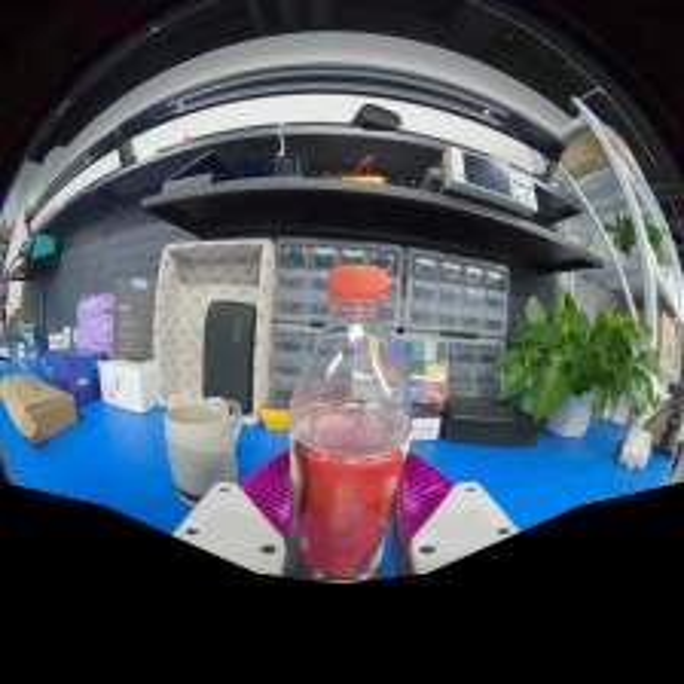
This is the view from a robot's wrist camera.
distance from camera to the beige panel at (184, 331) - 53.3 cm
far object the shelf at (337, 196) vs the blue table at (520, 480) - the shelf
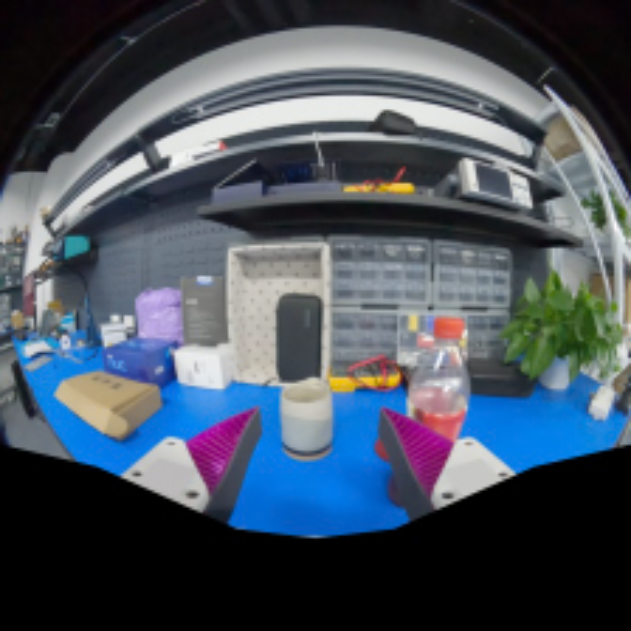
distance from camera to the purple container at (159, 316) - 62.9 cm
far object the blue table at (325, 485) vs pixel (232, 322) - pixel (232, 322)
